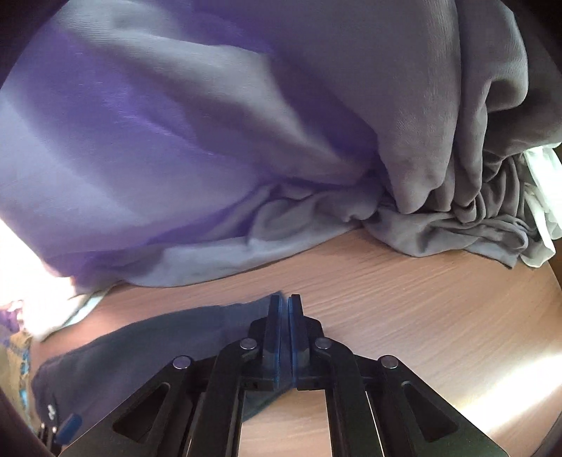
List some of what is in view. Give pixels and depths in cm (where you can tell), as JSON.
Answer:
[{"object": "patterned fabric", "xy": [17, 355]}, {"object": "pants", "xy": [147, 345], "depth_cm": 16.5}]

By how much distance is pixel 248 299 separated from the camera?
22.8 centimetres

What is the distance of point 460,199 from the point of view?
0.519 ft

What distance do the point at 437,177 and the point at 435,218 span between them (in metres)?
0.085

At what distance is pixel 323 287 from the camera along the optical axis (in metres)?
0.219

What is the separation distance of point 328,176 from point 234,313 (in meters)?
0.159

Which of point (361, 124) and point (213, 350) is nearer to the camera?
point (361, 124)

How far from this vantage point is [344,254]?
23.7cm

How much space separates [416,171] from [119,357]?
30.6 centimetres

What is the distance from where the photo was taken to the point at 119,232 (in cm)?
17.4

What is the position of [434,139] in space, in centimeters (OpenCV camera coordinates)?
(8.8, -5.9, 9.3)

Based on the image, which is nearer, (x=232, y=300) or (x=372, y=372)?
(x=372, y=372)

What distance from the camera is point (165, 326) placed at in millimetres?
184

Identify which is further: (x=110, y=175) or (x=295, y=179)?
(x=295, y=179)

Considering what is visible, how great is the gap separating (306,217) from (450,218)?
17.6cm

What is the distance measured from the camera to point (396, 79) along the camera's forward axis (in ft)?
0.226

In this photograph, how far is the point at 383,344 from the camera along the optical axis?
168 millimetres

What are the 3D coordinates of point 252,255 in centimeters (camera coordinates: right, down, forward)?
(-3.3, 1.6, 23.2)
